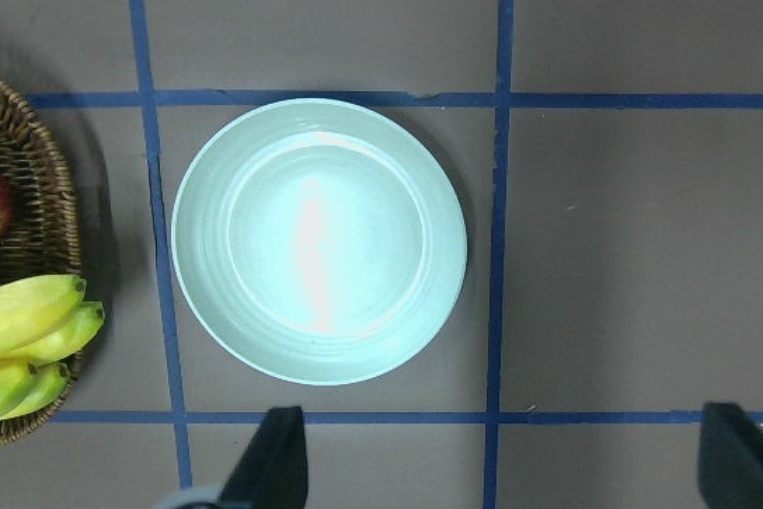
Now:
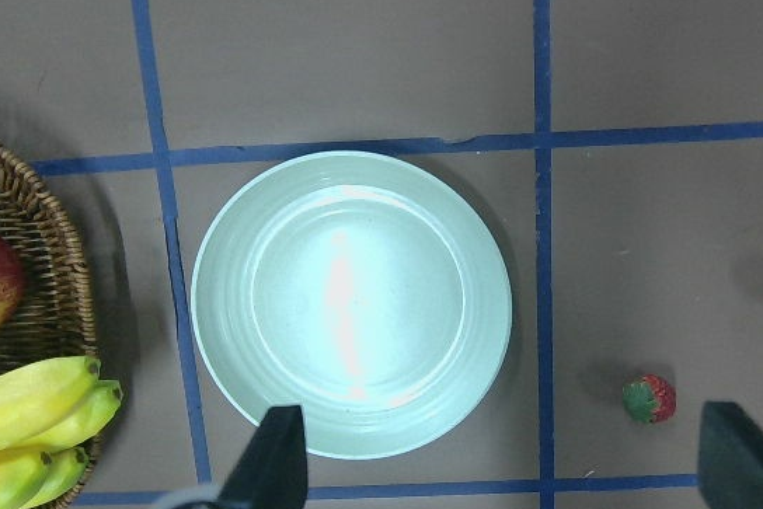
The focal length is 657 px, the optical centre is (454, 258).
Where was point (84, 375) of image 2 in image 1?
[71, 292]
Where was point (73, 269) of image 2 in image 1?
[61, 197]
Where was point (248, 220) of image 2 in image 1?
[227, 160]
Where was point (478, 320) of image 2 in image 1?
[436, 263]
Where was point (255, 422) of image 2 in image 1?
[227, 347]
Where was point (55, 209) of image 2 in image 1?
[46, 139]
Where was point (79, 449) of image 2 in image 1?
[62, 364]
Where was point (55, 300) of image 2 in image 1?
[41, 227]
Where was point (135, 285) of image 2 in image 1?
[118, 216]
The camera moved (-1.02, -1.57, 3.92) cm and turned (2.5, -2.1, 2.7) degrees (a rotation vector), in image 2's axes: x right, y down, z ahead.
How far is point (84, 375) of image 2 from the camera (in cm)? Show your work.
Same point in image 1: (71, 292)
Lens distortion: small
Without the rotation = (71, 292) rotated by (-2.5, 2.1, -2.7) degrees = (104, 337)
Shift in y = 337 - 375 = -38 px
Pixels from centre = 337 - 258 = 79 px
Depth = (focal length * move down - pixels from centre * move ahead) / shift = (657 * (-1.57) - 79 * 3.92) / (-38) = (-1031.49 - 309.68) / (-38) = -1341.17 / (-38) = 35.3 cm
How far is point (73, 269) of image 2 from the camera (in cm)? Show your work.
Same point in image 1: (61, 197)
Lens distortion: small
Without the rotation = (61, 197) rotated by (-2.5, 2.1, -2.7) degrees = (92, 244)
Shift in y = 244 - 269 = -25 px
Pixels from centre = 244 - 258 = -14 px
Depth = (focal length * move down - pixels from centre * move ahead) / shift = (657 * (-1.57) - (-14) * 3.92) / (-25) = (-1031.49 - (-54.88)) / (-25) = -976.61 / (-25) = 39.1 cm
